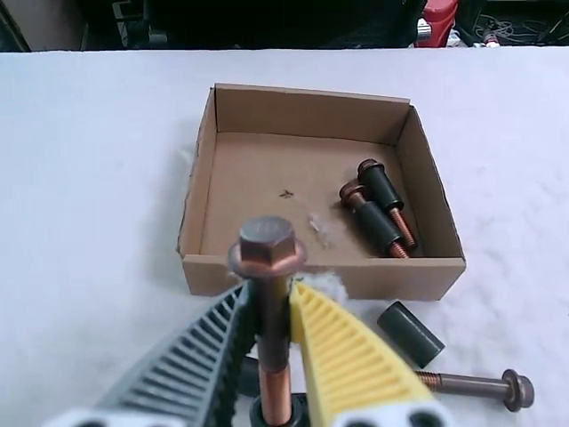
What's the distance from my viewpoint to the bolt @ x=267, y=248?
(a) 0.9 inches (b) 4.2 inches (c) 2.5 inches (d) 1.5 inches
b

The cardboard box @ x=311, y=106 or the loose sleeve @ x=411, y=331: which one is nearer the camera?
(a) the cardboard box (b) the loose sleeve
b

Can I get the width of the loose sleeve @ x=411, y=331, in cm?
1.9 centimeters

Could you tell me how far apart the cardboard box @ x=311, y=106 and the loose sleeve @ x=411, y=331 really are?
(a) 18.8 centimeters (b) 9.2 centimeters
a

